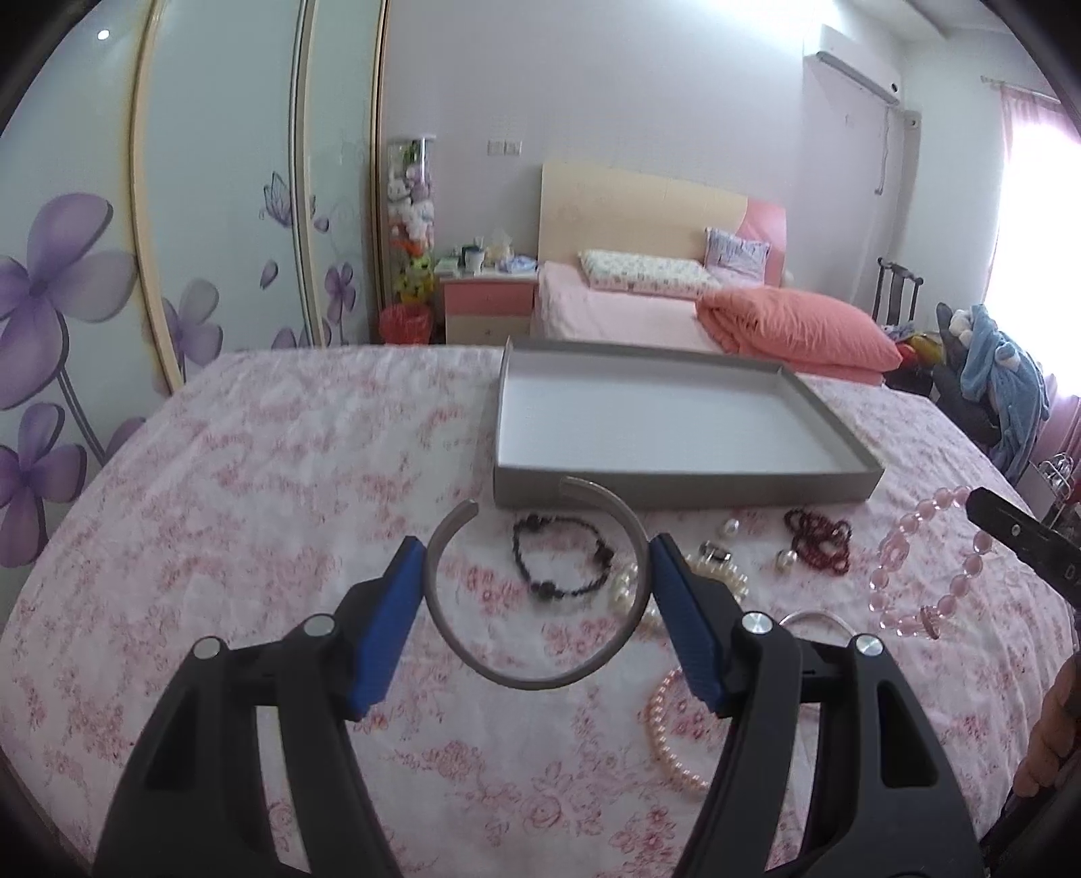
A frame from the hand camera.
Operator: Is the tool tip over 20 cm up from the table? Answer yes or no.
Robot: No
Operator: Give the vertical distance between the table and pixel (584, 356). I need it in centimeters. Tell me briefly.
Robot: It's 1.8 cm up.
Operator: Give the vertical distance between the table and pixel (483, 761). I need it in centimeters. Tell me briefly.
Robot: Its height is 0.0 cm.
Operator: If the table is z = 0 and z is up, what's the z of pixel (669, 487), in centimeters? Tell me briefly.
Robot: It's 2.3 cm up.
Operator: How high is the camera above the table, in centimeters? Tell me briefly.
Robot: The camera is at 19.2 cm.
